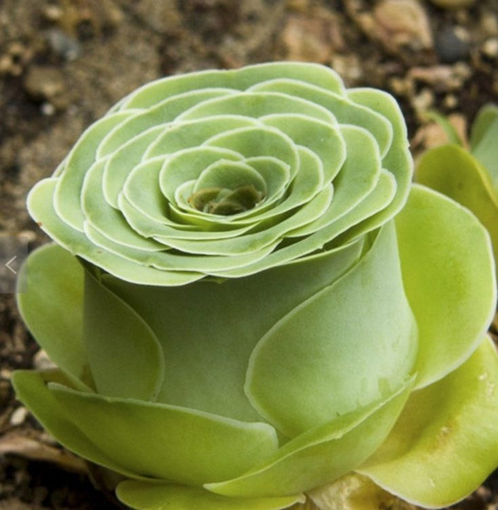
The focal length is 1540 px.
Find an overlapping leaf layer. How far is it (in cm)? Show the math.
Pixel: (226, 174)
Opposite edges: (31, 212), (405, 139)
Size in pixels = √((405 - 31)² + (212 - 139)²) = 381 px
Physical size ≈ 6.6 cm
Depth = focal length × physical size / size in pixels = 1540 × 6.6 / 381 = 26.7 cm
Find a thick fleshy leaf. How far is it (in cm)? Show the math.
Pixel: (225, 326)
Opposite edges: (166, 362), (361, 244)
Size in pixels = √((361 - 166)² + (362 - 244)²) = 228 px
Physical size ≈ 3.9 cm
Depth = focal length × physical size / size in pixels = 1540 × 3.9 / 228 = 26.3 cm
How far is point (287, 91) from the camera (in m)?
0.282
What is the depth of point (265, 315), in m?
0.263
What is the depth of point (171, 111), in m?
0.280
